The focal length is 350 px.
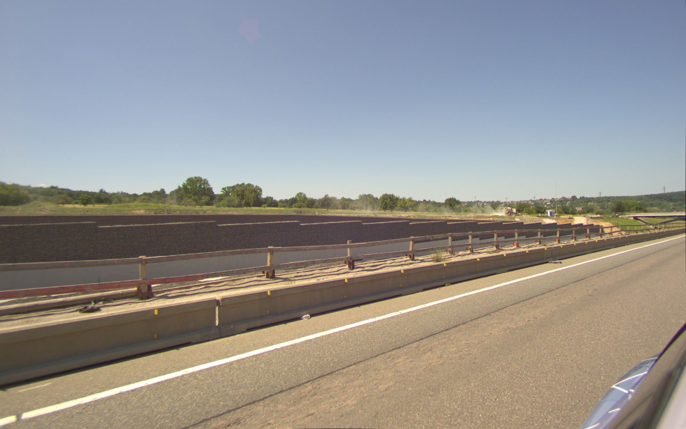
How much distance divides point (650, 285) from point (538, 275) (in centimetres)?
212

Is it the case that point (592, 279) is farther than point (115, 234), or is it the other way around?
point (115, 234)

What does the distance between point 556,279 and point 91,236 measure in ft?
108

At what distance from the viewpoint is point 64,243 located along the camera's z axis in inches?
1104

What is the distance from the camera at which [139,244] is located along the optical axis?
1233 inches

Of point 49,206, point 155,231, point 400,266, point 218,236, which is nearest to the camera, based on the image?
point 400,266

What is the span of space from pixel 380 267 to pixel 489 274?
5221 millimetres

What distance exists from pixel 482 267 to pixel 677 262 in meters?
6.80

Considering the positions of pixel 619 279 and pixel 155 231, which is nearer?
pixel 619 279

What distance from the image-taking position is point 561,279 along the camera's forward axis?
26.7 feet

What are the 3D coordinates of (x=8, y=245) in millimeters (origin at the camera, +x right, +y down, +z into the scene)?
(-24174, 2471, 25992)

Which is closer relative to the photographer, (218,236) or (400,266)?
(400,266)

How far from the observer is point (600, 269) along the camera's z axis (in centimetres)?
947

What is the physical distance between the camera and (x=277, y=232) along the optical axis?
131 feet

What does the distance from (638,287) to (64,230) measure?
34.7 metres

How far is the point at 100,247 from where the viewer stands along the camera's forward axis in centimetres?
2950

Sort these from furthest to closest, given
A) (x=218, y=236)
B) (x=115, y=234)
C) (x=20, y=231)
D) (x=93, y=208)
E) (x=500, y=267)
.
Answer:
(x=93, y=208)
(x=218, y=236)
(x=115, y=234)
(x=20, y=231)
(x=500, y=267)

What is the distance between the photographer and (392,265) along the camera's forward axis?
14352mm

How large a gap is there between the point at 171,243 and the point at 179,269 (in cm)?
239

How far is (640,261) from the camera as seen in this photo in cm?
1125

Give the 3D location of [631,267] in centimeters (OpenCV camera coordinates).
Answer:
(821, 154, 992)

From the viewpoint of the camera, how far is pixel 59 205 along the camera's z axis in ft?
241

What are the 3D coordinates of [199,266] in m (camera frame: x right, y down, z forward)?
(-13.38, 5.23, 34.19)
